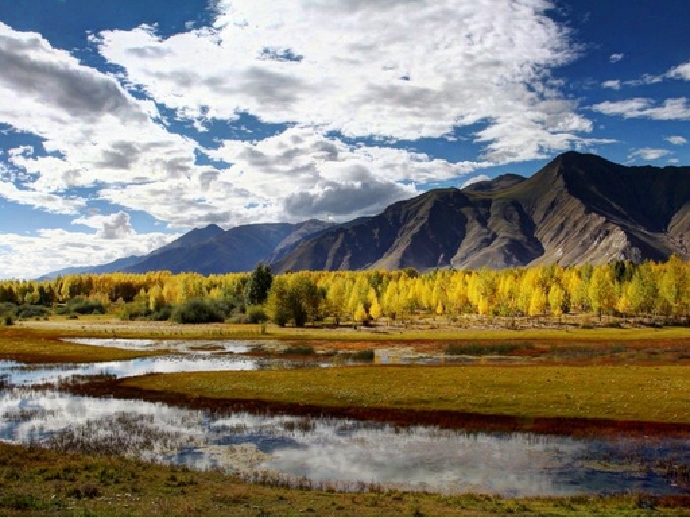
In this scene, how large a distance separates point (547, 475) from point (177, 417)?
1143 inches

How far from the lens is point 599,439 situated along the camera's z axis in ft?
122

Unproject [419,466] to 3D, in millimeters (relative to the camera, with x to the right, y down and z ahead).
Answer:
(4390, 12200, 31482)

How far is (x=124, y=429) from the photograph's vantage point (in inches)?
1554

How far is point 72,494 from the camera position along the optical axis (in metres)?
23.8

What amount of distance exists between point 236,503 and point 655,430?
31.6 m

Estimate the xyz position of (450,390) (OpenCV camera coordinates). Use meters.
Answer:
(10.30, 12.88, 52.25)

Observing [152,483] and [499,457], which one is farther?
[499,457]

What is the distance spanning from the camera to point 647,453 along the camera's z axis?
111 feet

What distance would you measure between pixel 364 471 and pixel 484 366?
44.7 meters

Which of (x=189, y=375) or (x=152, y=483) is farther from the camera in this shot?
(x=189, y=375)

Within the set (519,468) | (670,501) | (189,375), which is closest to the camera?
(670,501)

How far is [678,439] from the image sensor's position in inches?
1457

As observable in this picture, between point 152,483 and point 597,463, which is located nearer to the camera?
point 152,483

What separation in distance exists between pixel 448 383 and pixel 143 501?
38481 mm

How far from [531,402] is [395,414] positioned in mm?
12263

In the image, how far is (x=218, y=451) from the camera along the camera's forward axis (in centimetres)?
3431

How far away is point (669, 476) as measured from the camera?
2948 cm

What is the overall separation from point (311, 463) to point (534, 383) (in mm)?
31279

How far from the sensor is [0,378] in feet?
214

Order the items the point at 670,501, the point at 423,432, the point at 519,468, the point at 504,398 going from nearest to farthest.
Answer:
the point at 670,501 < the point at 519,468 < the point at 423,432 < the point at 504,398

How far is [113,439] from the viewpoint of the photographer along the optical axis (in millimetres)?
36603

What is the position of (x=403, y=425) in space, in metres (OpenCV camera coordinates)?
(4.50, 12.86, 41.19)
